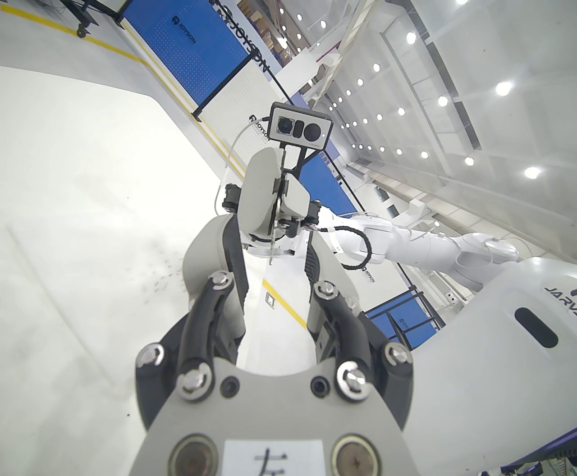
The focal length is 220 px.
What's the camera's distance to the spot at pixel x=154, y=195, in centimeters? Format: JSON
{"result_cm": 41.3}

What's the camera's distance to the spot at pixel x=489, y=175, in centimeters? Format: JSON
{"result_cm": 599.8}

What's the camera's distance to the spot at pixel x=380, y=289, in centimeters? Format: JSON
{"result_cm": 410.3}

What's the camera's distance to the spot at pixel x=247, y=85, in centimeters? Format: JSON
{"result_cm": 274.3}

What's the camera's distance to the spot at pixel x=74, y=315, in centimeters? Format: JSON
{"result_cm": 21.1}

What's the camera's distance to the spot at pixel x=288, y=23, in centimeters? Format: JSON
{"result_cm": 709.5}

